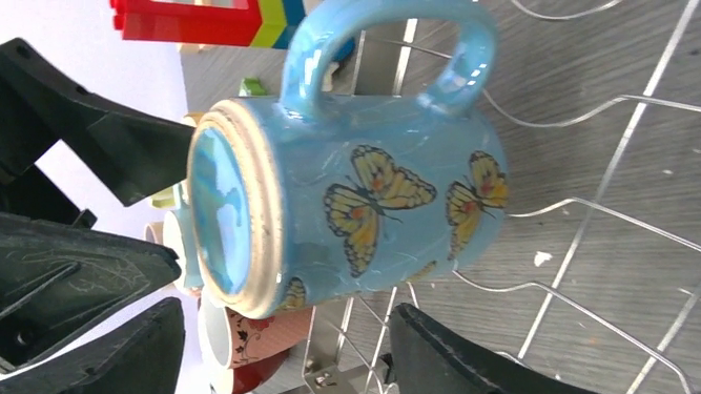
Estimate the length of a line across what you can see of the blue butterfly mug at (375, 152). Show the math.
Real size ~ 12.6 cm
Opposite edges: (188, 166), (500, 144)
Size in pixels = sqrt((500 - 188)**2 + (166 - 144)**2) = 313 px
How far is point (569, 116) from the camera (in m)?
0.213
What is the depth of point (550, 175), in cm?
22.5
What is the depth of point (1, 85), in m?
0.218
